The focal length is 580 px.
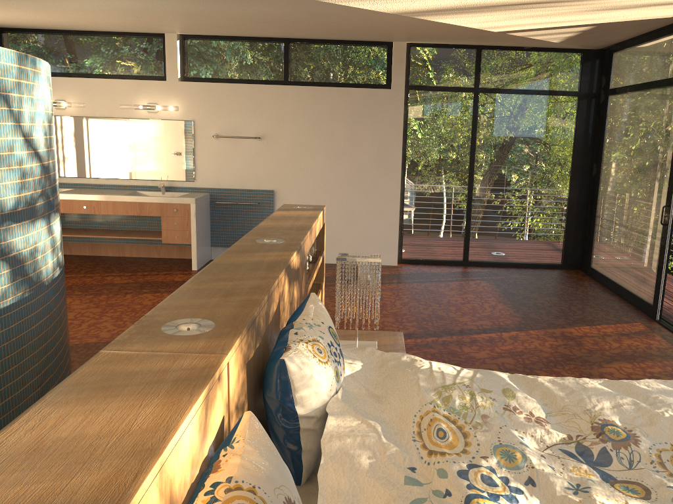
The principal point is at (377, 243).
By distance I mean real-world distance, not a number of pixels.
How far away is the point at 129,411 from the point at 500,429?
1088 millimetres

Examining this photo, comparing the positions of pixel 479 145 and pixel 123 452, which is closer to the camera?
pixel 123 452

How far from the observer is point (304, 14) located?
322 cm

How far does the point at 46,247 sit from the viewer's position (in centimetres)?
210

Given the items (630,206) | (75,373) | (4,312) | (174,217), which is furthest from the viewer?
(174,217)

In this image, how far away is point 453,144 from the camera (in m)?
6.57

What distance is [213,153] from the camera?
21.2ft

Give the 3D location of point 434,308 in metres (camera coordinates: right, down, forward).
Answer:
(0.51, 0.57, 5.14)

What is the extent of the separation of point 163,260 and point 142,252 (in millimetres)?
289

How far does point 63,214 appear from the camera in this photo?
657cm

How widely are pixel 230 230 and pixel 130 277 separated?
4.08ft

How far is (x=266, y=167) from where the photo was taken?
6.50 meters

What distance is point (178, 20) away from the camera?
4032mm

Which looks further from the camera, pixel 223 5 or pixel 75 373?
pixel 223 5

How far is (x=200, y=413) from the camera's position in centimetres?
119

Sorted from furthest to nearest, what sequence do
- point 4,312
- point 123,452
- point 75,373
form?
point 4,312
point 75,373
point 123,452

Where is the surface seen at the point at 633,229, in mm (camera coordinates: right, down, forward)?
(2422, -132, 5492)

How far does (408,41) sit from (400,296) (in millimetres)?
2645

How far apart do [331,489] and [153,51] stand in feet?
19.8

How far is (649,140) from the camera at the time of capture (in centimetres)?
522

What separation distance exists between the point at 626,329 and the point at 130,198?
16.1ft

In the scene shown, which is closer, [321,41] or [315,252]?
[315,252]

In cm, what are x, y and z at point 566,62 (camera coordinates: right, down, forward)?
(209, -200, 640)
